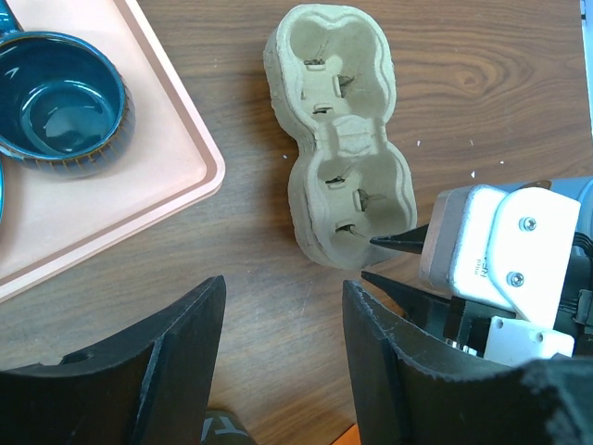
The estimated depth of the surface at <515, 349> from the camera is 12 centimetres.
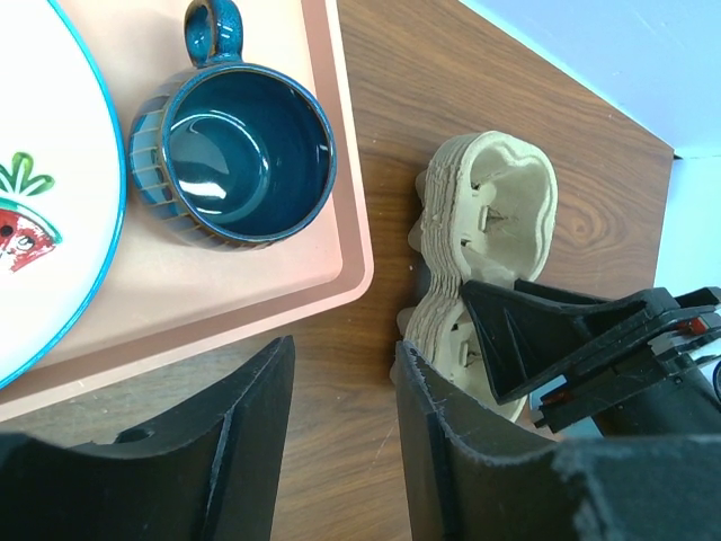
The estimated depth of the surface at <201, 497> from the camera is 6 centimetres.
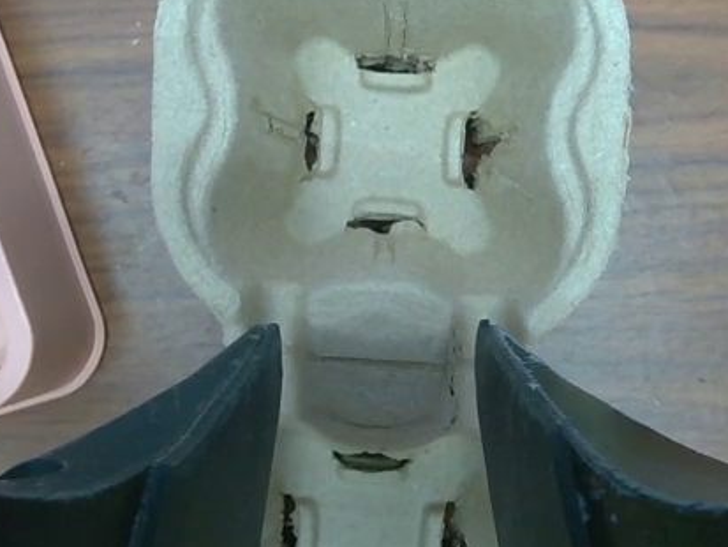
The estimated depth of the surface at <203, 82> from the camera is 15 centimetres.
